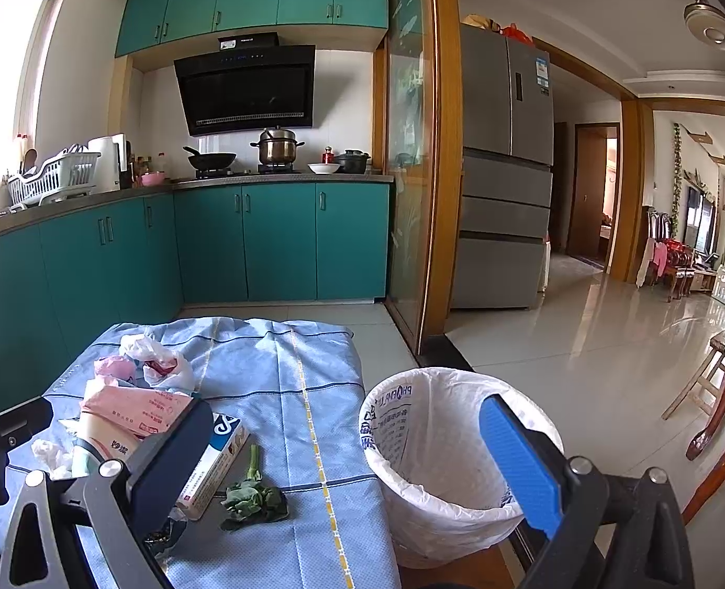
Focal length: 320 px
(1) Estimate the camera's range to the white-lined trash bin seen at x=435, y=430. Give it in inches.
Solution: It's about 20.3in away.
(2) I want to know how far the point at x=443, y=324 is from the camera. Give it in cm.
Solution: Estimated at 165.1cm.
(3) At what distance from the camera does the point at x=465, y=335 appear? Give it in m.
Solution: The depth is 1.718m.
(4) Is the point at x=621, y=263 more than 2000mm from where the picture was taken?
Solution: yes
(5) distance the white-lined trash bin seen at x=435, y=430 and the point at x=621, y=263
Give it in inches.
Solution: Estimated: 164.9in.
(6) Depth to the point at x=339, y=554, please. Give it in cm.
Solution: Somewhere near 20.7cm.
